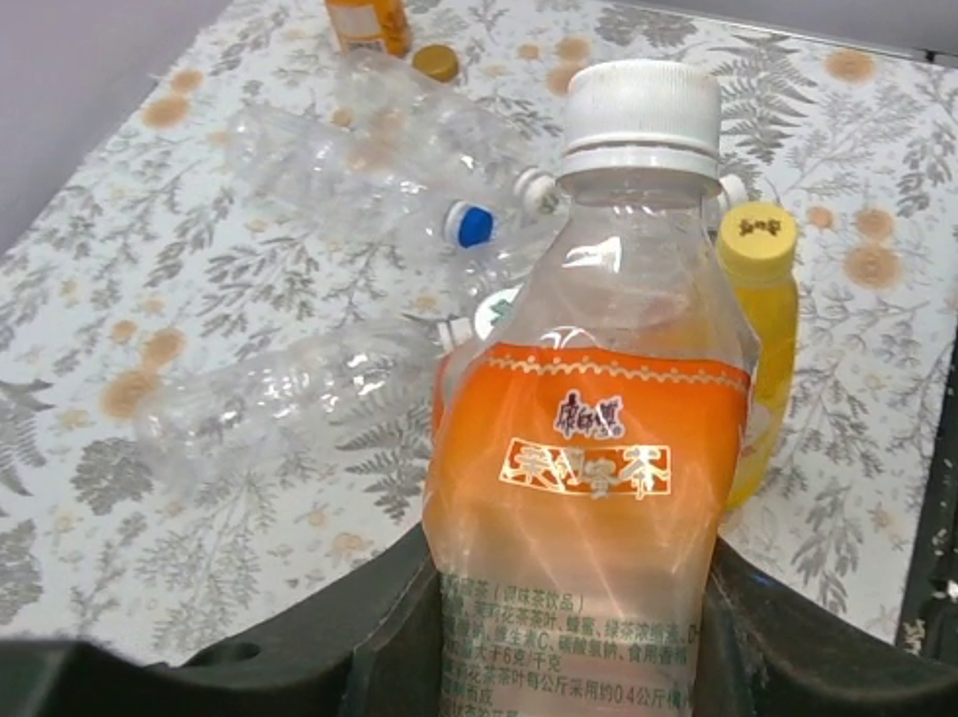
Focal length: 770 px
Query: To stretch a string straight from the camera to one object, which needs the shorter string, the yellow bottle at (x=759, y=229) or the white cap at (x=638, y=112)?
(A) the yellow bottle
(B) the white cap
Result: B
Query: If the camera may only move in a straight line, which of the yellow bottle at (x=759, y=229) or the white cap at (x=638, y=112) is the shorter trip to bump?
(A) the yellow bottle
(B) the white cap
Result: B
